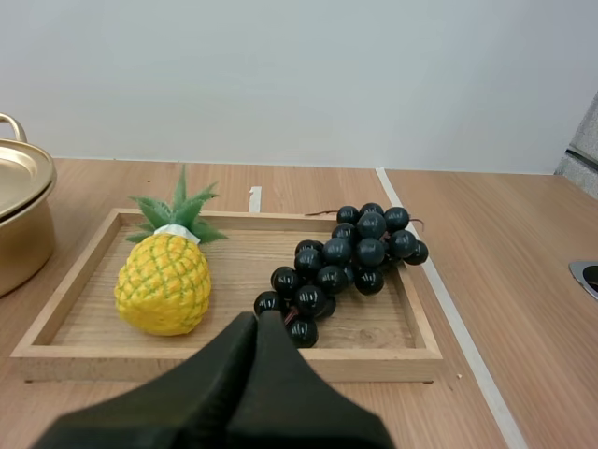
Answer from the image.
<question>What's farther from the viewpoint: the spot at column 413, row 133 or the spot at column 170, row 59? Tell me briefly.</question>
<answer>The spot at column 413, row 133 is the farther one.</answer>
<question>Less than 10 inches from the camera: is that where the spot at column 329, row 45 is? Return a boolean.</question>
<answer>false</answer>
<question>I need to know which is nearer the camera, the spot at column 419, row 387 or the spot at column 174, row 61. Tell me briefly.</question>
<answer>The nearer one is the spot at column 419, row 387.</answer>
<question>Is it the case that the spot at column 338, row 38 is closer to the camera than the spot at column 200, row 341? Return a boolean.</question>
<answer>false</answer>
